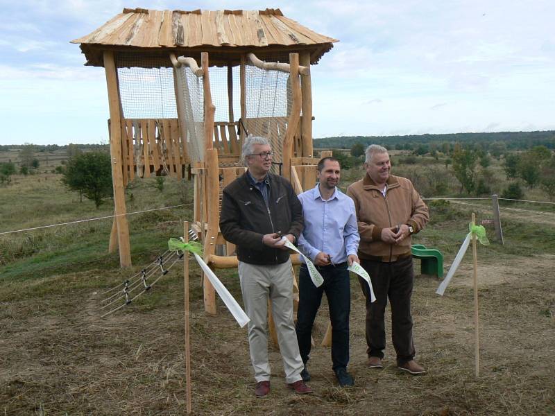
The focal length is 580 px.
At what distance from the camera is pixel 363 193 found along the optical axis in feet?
16.1

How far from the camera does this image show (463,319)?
690cm

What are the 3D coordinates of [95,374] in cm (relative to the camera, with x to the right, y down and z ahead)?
(-158, 145, 500)

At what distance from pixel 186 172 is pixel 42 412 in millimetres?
6526

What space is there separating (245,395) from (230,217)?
4.67ft

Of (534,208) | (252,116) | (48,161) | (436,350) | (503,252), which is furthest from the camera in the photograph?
(48,161)

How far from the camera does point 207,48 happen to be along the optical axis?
9523mm

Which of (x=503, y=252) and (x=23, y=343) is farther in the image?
(x=503, y=252)

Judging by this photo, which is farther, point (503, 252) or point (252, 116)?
point (503, 252)

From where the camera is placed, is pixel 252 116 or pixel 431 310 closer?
pixel 431 310

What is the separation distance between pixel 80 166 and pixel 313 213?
17839 mm

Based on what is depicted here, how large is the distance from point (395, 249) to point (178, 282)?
16.4 feet

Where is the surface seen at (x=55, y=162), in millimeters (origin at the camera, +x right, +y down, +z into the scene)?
(-25391, -5205, 65938)

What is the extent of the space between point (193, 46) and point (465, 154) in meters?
18.9

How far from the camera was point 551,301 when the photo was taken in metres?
7.49

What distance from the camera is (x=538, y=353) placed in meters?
5.48

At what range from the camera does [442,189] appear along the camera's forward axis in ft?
77.6

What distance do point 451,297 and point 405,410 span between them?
13.2 feet

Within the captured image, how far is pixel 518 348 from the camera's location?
18.7 ft

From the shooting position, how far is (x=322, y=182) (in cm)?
465

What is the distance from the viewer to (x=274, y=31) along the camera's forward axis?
31.9ft

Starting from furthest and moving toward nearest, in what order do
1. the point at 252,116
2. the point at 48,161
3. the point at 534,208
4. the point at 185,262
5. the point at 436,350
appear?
the point at 48,161 > the point at 534,208 > the point at 252,116 > the point at 436,350 > the point at 185,262

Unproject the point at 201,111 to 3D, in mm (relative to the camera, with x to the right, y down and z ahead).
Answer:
(-985, -1255, 7465)
